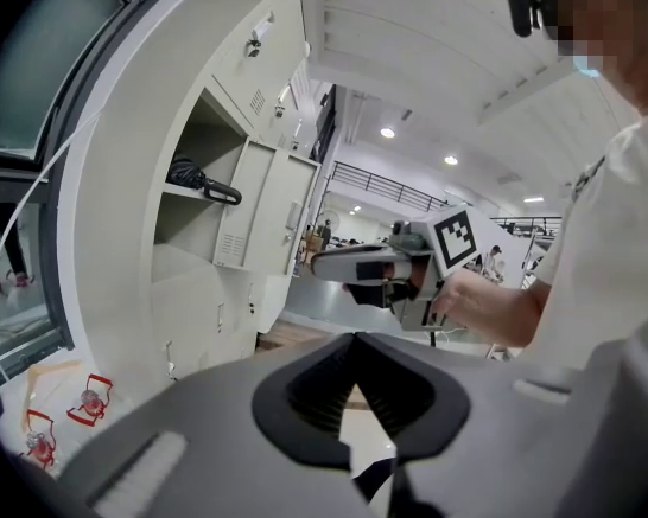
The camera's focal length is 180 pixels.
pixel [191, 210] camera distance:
53.1 cm
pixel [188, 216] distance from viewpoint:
53.5 cm
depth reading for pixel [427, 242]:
16.6 cm
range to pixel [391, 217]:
602.5 cm
